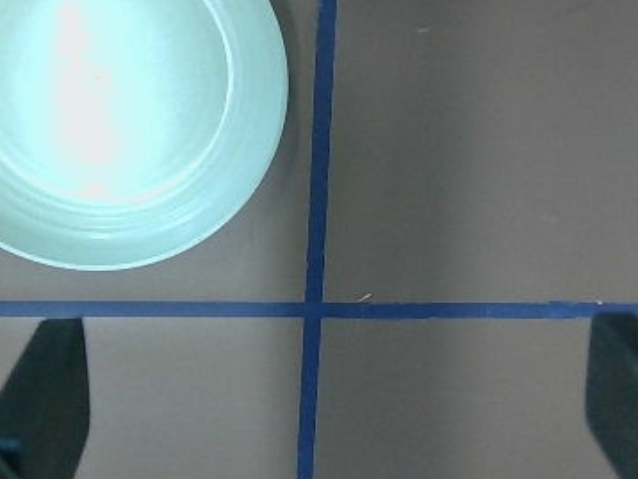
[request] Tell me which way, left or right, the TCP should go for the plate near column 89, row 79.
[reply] left
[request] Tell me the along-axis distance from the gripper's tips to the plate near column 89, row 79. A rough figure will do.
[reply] 27 cm
